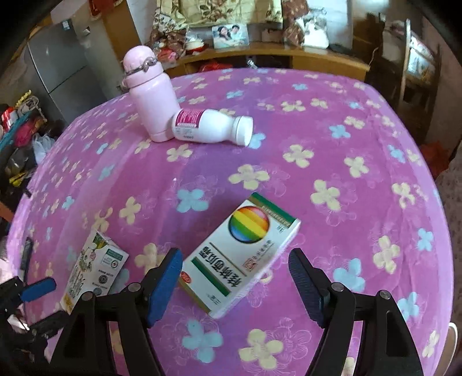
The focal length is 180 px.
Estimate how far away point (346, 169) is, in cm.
19.0
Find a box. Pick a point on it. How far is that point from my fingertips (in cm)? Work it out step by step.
Where the fingertips would meet: pixel (234, 254), depth ≈ 12.9 cm
Box: pixel (241, 254), depth ≈ 13.2 cm
Ahead = object depth − fingertip depth = 13.2 − 12.9 = 0.3 cm
Right of the fingertips ≈ 0.6 cm
Down from the fingertips ≈ 0.1 cm
Distance = √(ahead² + right² + down²) = √(0.3² + 0.6² + 0.1²) = 0.7 cm
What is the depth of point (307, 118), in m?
0.25
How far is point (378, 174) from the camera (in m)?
0.18
